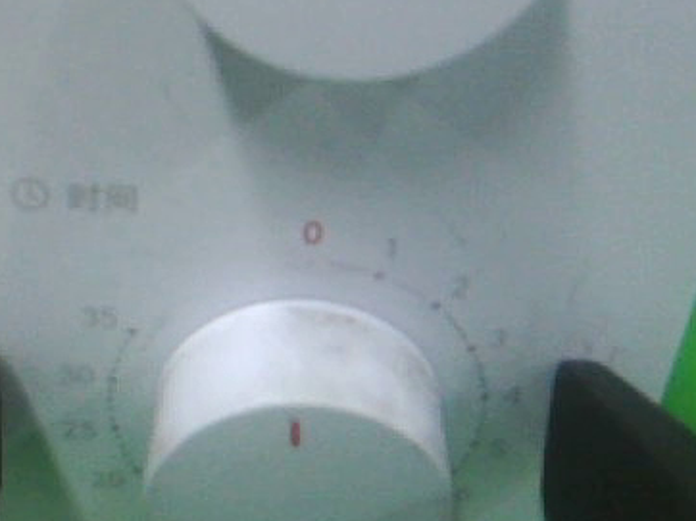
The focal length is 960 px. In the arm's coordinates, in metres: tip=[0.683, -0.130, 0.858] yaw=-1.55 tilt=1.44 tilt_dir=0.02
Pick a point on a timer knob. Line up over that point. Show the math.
Timer knob: at (295, 448)
Where the gripper would land: (286, 422)
Offset right in the image ≈ 0.001 m
Offset up in the image ≈ -0.013 m
Image right, in the arm's axes = (cos(yaw), sin(yaw)) = (cos(-1.55), sin(-1.55)) = (0.021, -1.000)
Image up, in the arm's axes = (-sin(yaw), cos(yaw)) = (1.000, 0.021)
Move = offset right × image right + offset up × image up = 0.001 × (0.021, -1.000) + (-0.013) × (1.000, 0.021) = (-0.013, -0.001) m
Goal = tip + move = (0.683, -0.130) + (-0.013, -0.001) = (0.670, -0.131) m
Distance to move = √((-0.013)² + (-0.001)²) = 0.013 m
Lined up to begin with (within 0.02 m)? 0.013 < 0.02, so yes
